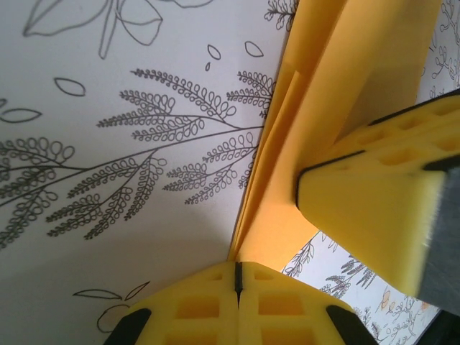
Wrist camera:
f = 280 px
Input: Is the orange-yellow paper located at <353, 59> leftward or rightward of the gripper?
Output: Right, no doubt.
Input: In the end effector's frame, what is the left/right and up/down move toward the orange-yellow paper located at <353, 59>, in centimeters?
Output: It's 4.1 cm to the right and 6.5 cm up.
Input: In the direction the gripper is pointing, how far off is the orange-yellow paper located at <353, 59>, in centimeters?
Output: Looks like 3.8 cm.
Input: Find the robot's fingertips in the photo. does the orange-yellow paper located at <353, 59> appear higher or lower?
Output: The orange-yellow paper located at <353, 59> is higher in the photo.
